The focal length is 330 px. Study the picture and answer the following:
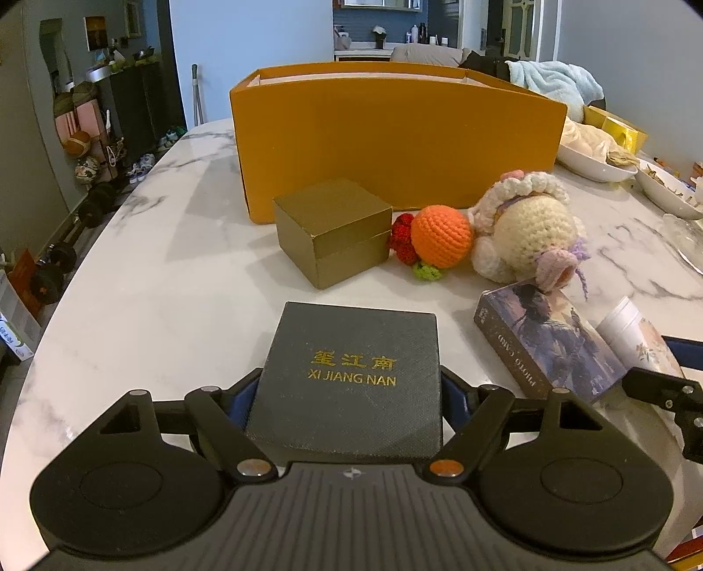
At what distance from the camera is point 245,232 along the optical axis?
247 millimetres

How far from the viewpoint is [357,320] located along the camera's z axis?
0.136 meters

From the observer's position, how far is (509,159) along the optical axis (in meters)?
0.245

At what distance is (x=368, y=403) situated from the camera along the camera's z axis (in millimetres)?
109

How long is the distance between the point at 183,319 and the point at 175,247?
0.083 m

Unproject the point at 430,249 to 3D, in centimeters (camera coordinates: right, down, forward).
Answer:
(4.7, -2.6, 19.3)

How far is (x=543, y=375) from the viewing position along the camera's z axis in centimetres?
13.3

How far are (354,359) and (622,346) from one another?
14.9 centimetres

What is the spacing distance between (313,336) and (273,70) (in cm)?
34.6

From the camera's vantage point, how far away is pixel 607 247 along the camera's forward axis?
0.812 ft

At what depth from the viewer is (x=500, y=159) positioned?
0.244 meters

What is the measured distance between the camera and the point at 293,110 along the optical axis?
0.633 ft

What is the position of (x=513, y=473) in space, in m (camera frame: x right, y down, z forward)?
(0.032, 0.036, 0.053)

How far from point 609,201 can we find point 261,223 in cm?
42.1

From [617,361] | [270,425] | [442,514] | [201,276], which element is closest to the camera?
[442,514]

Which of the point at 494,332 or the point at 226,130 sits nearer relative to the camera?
the point at 494,332

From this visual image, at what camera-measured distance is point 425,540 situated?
40 millimetres

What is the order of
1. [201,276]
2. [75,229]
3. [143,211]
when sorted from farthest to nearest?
[75,229] > [143,211] > [201,276]

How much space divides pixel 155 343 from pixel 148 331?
1.2 centimetres

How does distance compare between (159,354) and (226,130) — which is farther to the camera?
(226,130)

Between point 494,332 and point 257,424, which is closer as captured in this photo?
point 257,424

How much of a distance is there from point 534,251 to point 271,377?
5.80 inches

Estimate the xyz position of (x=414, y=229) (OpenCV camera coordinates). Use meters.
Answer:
(0.038, -0.039, 0.196)
